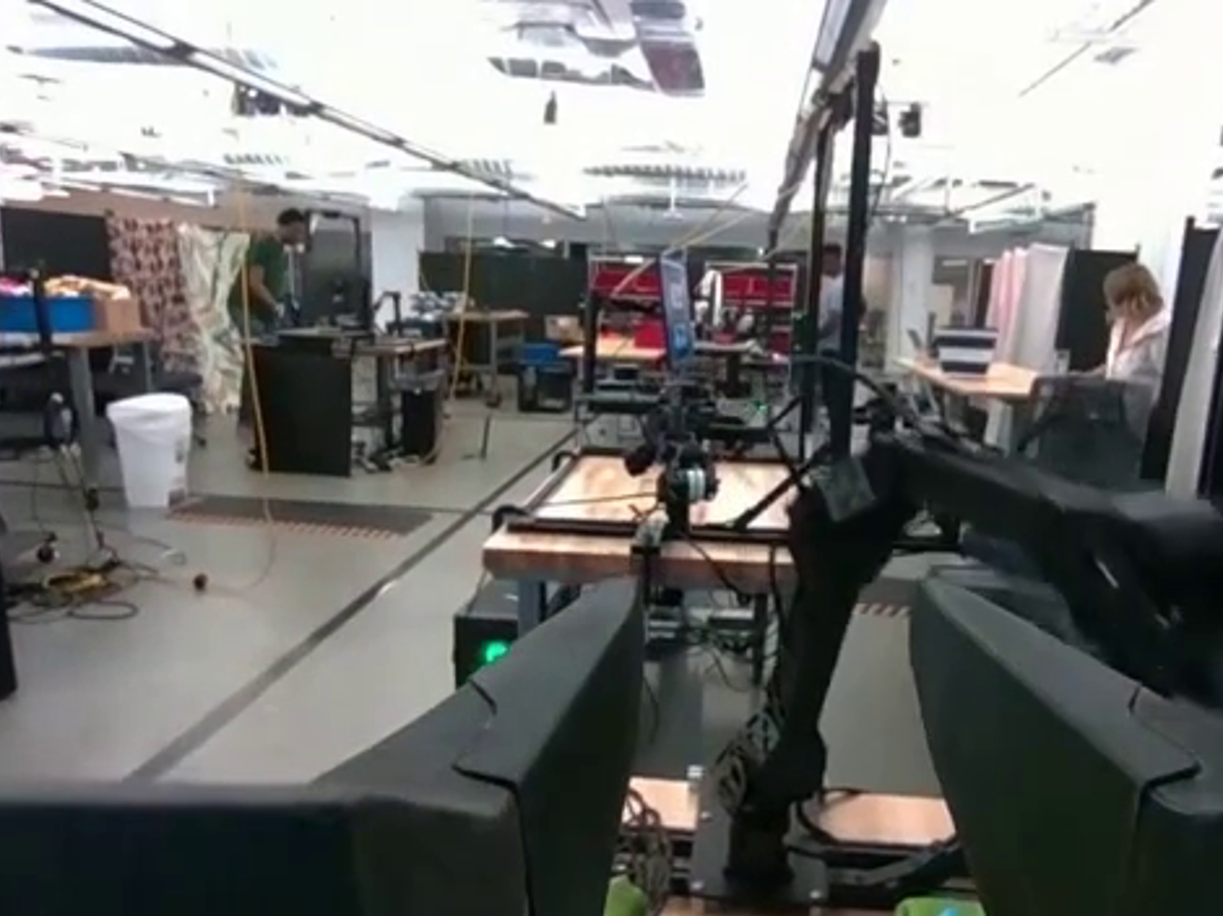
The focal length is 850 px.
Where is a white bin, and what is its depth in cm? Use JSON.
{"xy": [147, 417], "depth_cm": 482.6}
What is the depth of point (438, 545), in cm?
452.3
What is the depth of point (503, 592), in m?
2.464
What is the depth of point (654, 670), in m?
2.855
